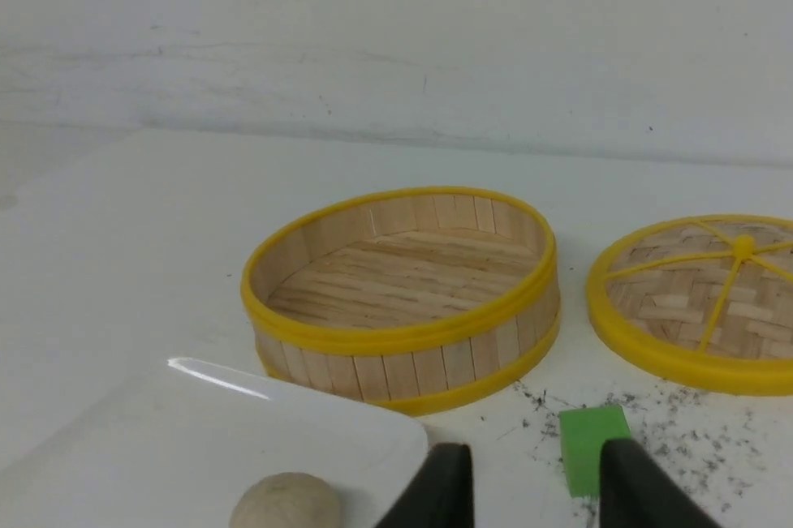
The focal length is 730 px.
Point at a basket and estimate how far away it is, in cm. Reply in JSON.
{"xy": [402, 293], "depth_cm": 54.3}
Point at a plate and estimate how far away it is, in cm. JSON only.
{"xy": [128, 487], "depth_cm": 42.4}
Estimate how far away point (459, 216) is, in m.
0.61
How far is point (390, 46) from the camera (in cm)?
84.7
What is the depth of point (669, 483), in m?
0.10
